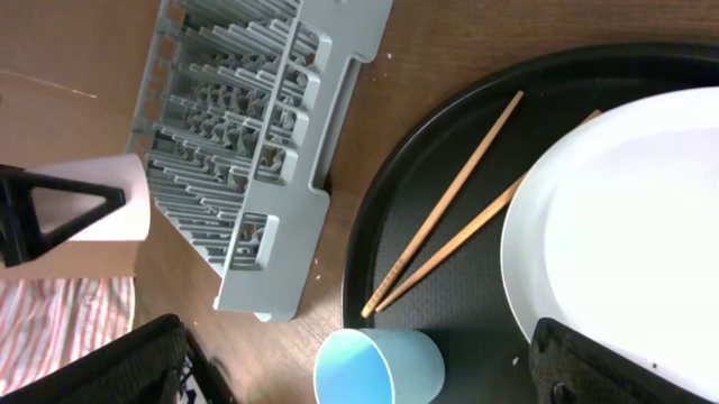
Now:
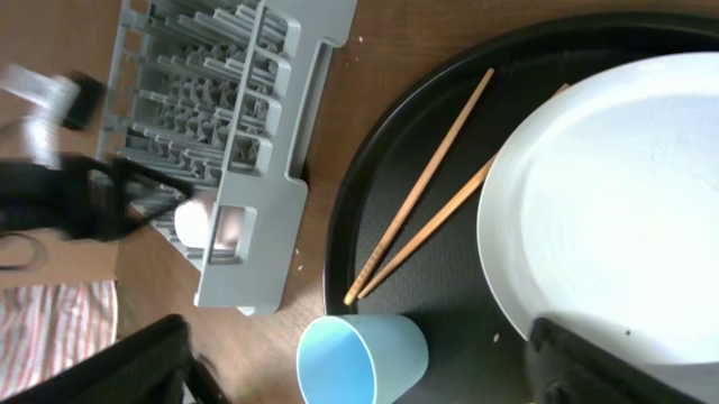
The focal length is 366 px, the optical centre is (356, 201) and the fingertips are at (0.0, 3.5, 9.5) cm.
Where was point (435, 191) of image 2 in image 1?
[459, 209]
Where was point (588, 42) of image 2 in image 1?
[621, 69]
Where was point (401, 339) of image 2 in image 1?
[419, 355]
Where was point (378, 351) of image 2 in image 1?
[396, 366]
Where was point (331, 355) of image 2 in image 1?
[349, 366]
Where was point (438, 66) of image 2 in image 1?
[468, 87]
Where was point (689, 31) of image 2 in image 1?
out of view
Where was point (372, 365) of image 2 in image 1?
[390, 380]
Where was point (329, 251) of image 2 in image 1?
[349, 265]
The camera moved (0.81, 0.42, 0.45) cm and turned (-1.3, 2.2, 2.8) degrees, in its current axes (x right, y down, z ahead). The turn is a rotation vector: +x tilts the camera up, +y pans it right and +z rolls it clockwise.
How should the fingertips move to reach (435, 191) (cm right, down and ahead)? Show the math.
Same point in image 1: (459, 209)
Lens distortion: small
With the camera's turn undone = (459, 209) rotated by (1.3, -2.2, -2.8) degrees = (444, 196)
Shift in x = 444 - 435 = 9 px, too small to triangulate
Estimated depth ≈ 30.5 cm
Right of the camera = (x - centre x) * depth / focal length = (435 - 356) * 30.5 / 366 = 6.6 cm
Down from the camera = (y - centre y) * depth / focal length = (191 - 201) * 30.5 / 366 = -0.8 cm
From the fingertips = (right, down, depth) - fingertips = (6.6, -0.8, 30.5) - (0.0, 3.5, 9.5) = (6.6, -4.3, 21.0) cm
Between the fingers? no
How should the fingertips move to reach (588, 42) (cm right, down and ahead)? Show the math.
Same point in image 1: (621, 69)
Lens distortion: small
With the camera's turn undone = (621, 69) rotated by (1.3, -2.2, -2.8) degrees = (596, 51)
Shift in y = 51 - 42 = 9 px, too small to triangulate
Estimated depth ≈ 23.1 cm
Right of the camera ≈ 14.8 cm
Down from the camera ≈ -10.2 cm
From the fingertips = (right, down, depth) - fingertips = (14.8, -10.2, 23.1) - (0.0, 3.5, 9.5) = (14.8, -13.7, 13.6) cm
Between the fingers? no
